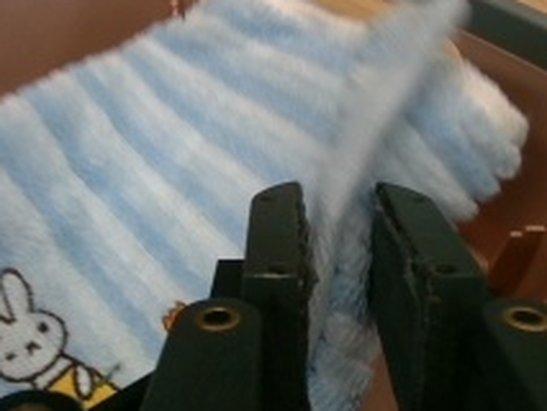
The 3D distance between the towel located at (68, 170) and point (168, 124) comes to 3.4 centimeters.
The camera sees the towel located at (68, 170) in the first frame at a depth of 17.6 centimeters.
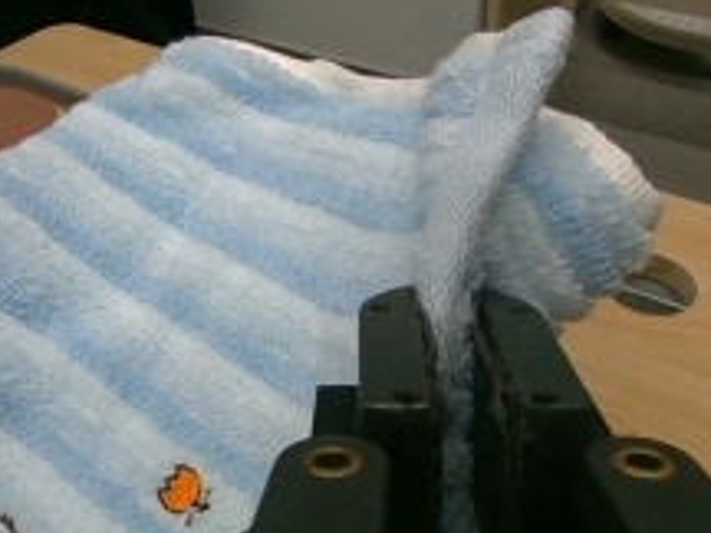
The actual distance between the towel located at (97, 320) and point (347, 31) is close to 152.7 centimeters.
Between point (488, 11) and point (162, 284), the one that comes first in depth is point (162, 284).
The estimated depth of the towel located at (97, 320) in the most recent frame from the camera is 14.9 centimeters.
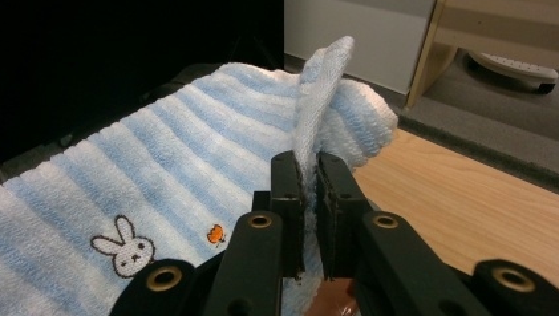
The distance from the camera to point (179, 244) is 12.1 centimeters.
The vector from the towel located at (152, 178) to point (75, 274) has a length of 5.5 centimeters.
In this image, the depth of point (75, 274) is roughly 10.1 centimeters.
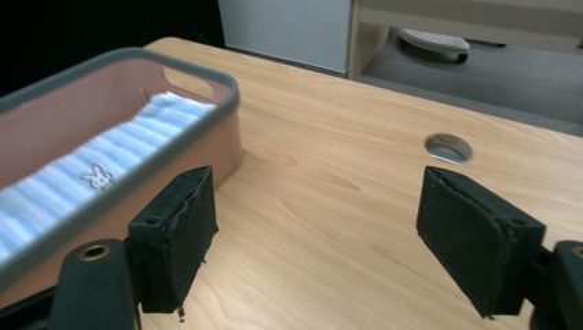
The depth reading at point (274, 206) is 28.1 centimeters.
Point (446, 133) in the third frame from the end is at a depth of 15.0 centimeters.
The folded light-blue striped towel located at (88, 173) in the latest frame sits 29.0 centimeters from the camera.
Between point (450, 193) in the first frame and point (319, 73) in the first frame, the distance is 6.1 centimeters.
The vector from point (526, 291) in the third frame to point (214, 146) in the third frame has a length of 14.3 centimeters.
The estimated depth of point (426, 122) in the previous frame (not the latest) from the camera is 126.2 centimeters.
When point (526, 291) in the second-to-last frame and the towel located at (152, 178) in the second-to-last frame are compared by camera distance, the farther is the towel located at (152, 178) in the second-to-last frame.
